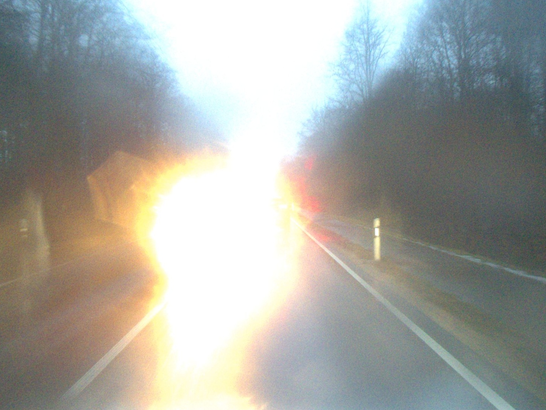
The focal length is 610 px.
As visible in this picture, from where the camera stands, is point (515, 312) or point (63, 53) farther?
point (63, 53)

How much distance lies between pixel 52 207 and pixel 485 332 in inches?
1138

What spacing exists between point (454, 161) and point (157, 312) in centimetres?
2513

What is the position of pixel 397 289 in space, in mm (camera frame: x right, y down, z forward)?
(2172, 1399, 10566)

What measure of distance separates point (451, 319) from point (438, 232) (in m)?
26.8

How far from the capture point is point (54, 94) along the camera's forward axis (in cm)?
3257

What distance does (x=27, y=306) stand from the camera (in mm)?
15274

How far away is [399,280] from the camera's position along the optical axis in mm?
11353

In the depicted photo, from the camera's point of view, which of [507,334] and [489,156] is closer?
[507,334]

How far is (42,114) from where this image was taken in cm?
3727

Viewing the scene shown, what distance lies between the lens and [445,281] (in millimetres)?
11742

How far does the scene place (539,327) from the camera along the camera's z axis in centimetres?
764

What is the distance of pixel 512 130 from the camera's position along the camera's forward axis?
2378 cm

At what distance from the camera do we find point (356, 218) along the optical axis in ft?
50.5

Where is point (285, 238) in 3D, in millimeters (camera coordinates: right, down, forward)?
(517, 1322, 25070)

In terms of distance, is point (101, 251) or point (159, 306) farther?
point (101, 251)

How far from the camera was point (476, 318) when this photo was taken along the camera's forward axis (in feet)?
25.7

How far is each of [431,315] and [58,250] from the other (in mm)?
13746

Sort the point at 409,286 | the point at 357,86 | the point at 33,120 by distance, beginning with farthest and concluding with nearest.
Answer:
the point at 357,86 > the point at 33,120 > the point at 409,286

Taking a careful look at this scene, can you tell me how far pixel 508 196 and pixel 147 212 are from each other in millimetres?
37836

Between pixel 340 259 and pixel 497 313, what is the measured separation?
7.16m

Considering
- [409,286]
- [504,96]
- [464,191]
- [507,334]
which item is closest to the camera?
[507,334]

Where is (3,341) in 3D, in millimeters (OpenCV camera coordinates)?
(-2900, 1399, 6598)
